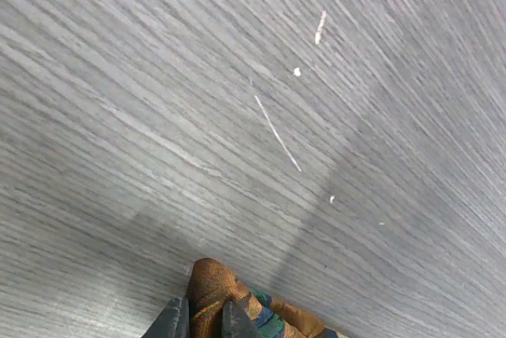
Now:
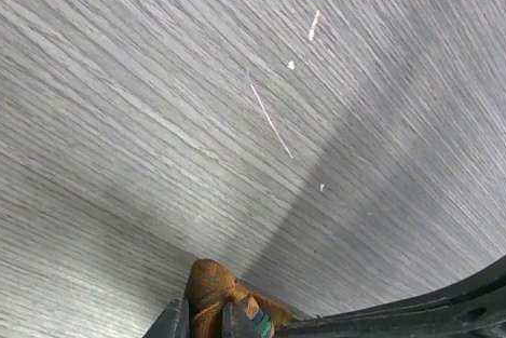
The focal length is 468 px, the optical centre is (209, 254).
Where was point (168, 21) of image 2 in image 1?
[163, 30]
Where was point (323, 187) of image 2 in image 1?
[333, 199]
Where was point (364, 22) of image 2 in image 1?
[373, 21]
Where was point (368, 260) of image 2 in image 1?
[380, 271]
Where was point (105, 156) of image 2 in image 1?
[99, 181]
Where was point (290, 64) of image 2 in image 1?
[296, 70]
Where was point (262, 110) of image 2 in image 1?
[267, 122]
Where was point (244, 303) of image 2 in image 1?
on the gripper
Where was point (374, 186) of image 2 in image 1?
[386, 194]
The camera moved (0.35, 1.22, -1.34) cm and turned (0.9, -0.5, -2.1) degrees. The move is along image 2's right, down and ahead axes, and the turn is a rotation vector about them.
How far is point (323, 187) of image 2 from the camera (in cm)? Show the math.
In image 1: (333, 199)
Lens distortion: small
Without the rotation = (333, 199) rotated by (-0.9, 0.5, 2.1) degrees = (339, 211)
Parallax in y = 211 − 187 = 24 px
Pixels from centre = 211 − 254 = -43 px
Depth = (focal length × move down − pixels from centre × move ahead) / parallax = (468 × 1.22 − (-43) × (-1.34)) / 24 = (570.96 − 57.62) / 24 = 513.34 / 24 = 21.4 cm
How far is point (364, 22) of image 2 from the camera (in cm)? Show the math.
In image 1: (373, 21)
Lens distortion: small
Without the rotation = (373, 21) rotated by (-0.9, 0.5, 2.1) degrees = (385, 36)
Parallax in x = 385 − 364 = 21 px
Pixels from centre = 385 − 209 = 176 px
Depth = (focal length × move right − pixels from centre × move ahead) / parallax = (468 × 0.35 − 176 × (-1.34)) / 21 = (163.8 − (-235.84)) / 21 = 399.64 / 21 = 19.0 cm
